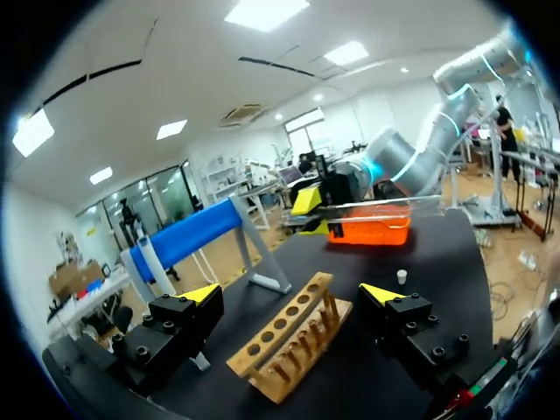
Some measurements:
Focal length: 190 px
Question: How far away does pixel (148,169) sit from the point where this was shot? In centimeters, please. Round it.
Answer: Somewhere near 431 cm.

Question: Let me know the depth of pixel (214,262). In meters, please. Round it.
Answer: It's 2.81 m away.

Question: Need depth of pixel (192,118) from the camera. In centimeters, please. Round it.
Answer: 296 cm or so.

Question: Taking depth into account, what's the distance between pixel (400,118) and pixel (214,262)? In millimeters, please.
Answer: I get 5331 mm.

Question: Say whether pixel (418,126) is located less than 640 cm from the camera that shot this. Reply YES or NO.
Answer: YES.

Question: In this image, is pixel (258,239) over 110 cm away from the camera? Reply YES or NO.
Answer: NO.

